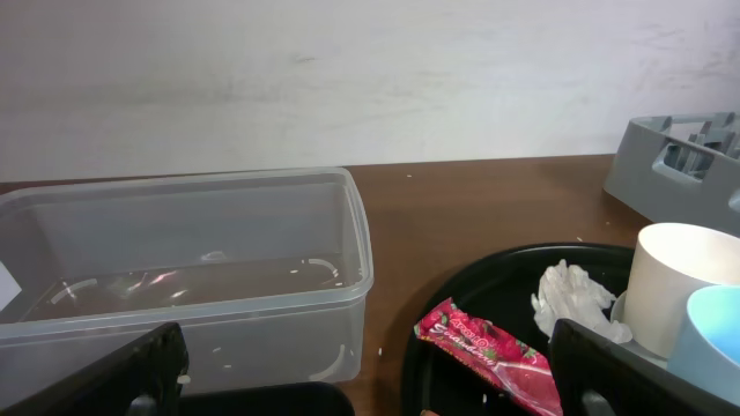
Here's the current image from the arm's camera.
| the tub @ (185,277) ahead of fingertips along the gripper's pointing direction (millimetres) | 239 |
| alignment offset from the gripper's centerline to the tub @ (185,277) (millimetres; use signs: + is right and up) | (-188, -158) |
